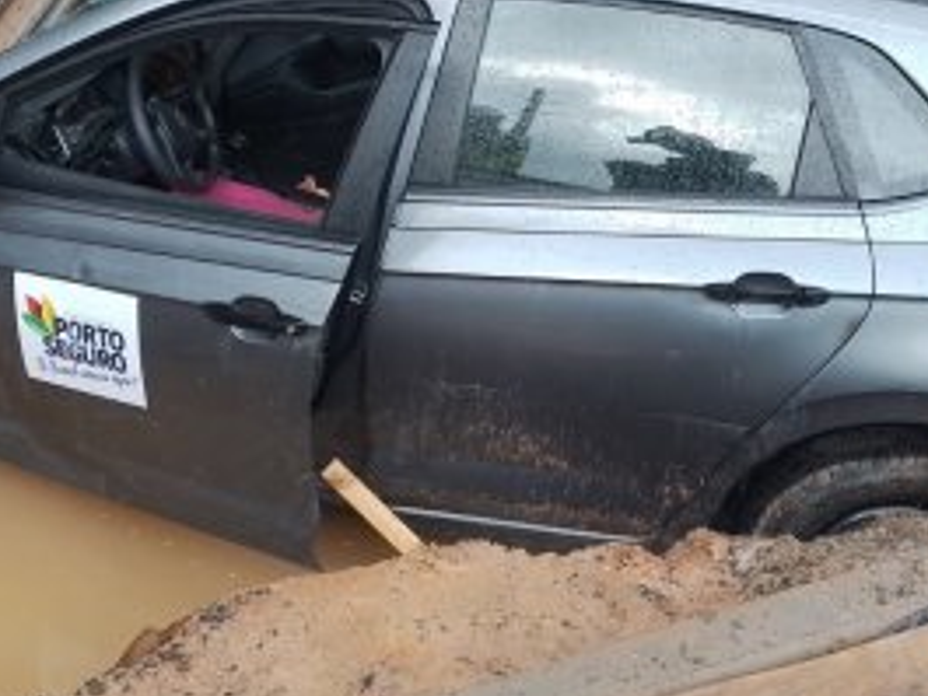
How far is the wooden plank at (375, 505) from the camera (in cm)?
379.7
